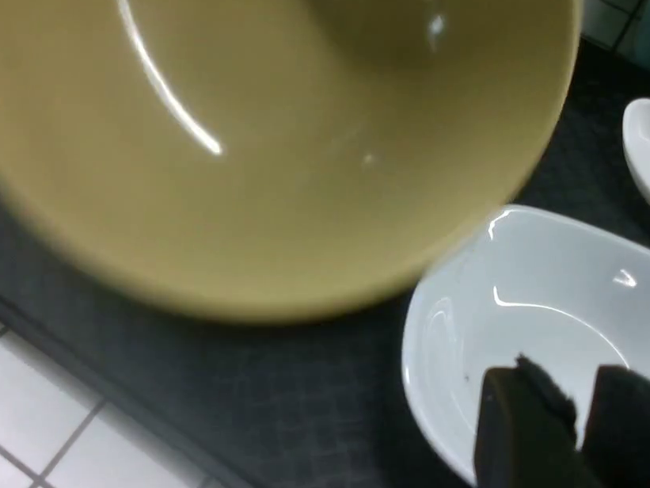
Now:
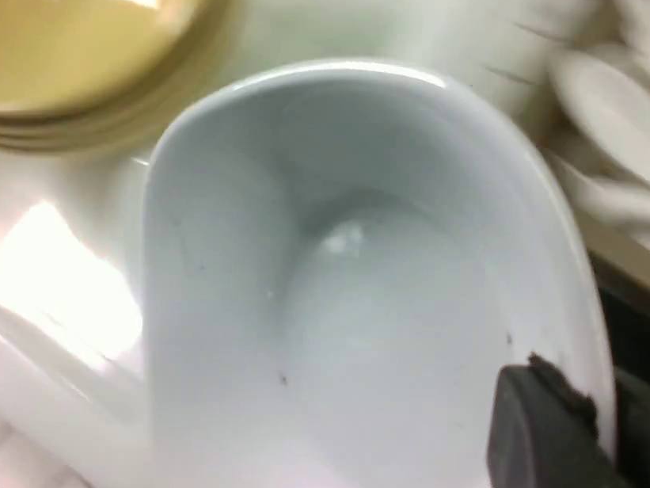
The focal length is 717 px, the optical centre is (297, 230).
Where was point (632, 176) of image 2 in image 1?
out of view
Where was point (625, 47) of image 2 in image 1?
out of view
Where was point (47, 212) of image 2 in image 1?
out of view
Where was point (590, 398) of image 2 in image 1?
on the gripper
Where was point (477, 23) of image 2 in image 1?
out of view
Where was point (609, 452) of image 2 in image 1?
on the gripper
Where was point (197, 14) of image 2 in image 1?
out of view
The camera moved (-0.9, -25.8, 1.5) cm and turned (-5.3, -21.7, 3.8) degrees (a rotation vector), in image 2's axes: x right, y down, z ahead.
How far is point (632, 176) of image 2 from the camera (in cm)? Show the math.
Same point in image 1: out of view, so can't triangulate
Depth by eye ≈ 34.8 cm
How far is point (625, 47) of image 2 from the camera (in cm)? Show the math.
Same point in image 1: out of view, so can't triangulate
Depth by eye ≈ 39.7 cm
